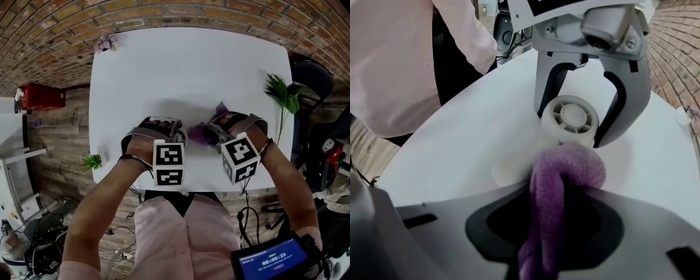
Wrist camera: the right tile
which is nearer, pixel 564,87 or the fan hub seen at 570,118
fan hub seen at 570,118
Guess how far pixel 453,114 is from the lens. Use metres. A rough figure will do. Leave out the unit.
0.17
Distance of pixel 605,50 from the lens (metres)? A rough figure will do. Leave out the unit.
0.06
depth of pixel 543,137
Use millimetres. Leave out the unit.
160
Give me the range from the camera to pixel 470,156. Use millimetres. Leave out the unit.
143
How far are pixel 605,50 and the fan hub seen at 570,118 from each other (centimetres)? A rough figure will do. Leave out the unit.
8
